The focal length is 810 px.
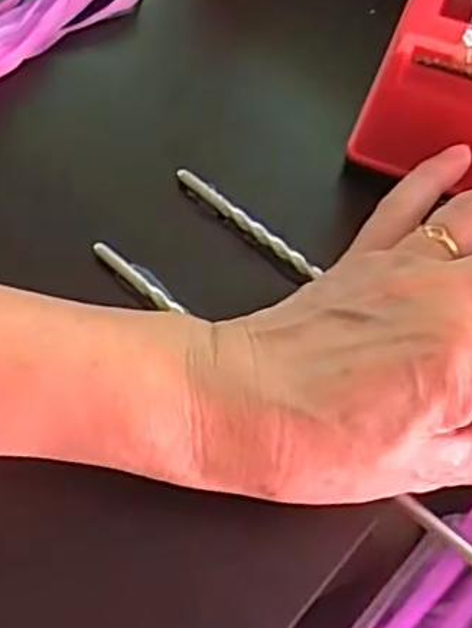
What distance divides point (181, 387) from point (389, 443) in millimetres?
63

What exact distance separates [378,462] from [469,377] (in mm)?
36

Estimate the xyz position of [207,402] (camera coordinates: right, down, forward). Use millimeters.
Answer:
(-9, 26, 247)

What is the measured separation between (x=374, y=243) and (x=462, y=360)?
2.50 inches

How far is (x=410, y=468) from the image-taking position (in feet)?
0.835

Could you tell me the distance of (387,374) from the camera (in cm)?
24.0

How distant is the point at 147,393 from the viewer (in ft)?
0.802

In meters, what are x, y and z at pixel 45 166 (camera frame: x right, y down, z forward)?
(-0.095, -0.073, 0.393)

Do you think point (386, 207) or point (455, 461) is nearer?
point (455, 461)

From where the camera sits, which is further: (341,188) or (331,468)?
(341,188)

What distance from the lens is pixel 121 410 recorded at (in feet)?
0.799

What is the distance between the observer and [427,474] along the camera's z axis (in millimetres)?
259

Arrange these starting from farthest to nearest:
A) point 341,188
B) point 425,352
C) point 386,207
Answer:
1. point 341,188
2. point 386,207
3. point 425,352

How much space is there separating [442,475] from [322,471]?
0.042 m

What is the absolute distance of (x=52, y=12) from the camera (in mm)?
381

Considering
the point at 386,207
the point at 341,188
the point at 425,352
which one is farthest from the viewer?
the point at 341,188

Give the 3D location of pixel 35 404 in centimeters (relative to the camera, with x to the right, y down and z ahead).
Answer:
(-6.1, 2.7, 24.5)

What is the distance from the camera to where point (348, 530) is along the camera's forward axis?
0.279m

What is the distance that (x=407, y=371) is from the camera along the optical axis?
0.784 ft

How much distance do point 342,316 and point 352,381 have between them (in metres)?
0.023

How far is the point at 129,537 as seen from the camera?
302mm

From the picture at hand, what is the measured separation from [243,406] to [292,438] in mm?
17
